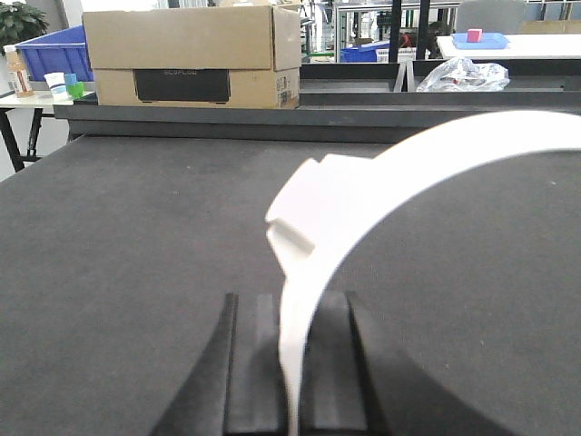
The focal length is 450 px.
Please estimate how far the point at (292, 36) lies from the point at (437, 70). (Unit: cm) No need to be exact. 74 cm or so.
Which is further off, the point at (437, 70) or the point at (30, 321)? The more distant is the point at (437, 70).
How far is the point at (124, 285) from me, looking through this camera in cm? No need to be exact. That's 61 cm.
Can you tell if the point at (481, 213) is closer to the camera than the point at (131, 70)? yes
